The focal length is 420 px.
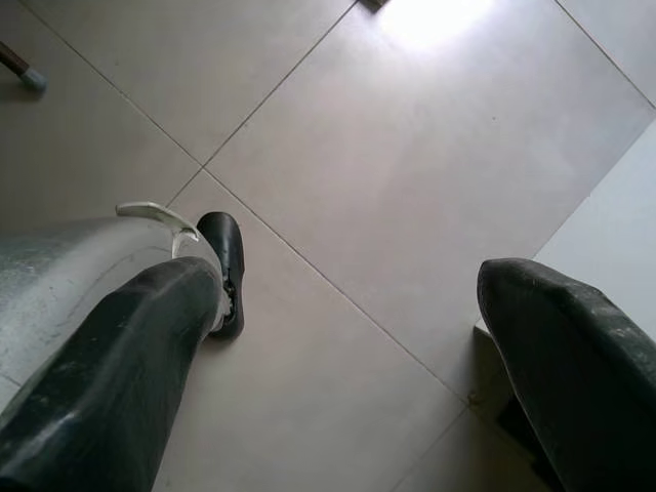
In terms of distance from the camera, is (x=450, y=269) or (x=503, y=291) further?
(x=450, y=269)

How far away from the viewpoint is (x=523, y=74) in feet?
2.105

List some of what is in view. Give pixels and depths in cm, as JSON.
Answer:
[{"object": "tiled floor", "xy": [339, 154], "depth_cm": 63.5}]

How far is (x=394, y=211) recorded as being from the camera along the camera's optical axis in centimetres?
64.8

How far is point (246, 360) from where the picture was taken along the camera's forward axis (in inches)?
25.14

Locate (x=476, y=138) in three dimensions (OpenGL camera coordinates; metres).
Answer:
(0.231, 0.162, -0.645)

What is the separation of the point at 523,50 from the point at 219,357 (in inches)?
26.34

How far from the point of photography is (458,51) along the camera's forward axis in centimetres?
63.2

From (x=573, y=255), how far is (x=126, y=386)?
649 millimetres

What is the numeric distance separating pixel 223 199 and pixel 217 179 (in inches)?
1.21

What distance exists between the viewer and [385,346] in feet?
2.177

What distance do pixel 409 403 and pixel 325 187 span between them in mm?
375

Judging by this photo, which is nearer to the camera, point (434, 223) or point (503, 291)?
point (503, 291)

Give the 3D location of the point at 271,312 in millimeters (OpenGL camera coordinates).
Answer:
(-89, -108, -638)

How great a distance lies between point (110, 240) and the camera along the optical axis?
0.174m

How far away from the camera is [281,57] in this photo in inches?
24.34

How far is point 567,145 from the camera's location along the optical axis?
0.657 m

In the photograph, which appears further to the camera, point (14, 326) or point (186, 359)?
point (14, 326)
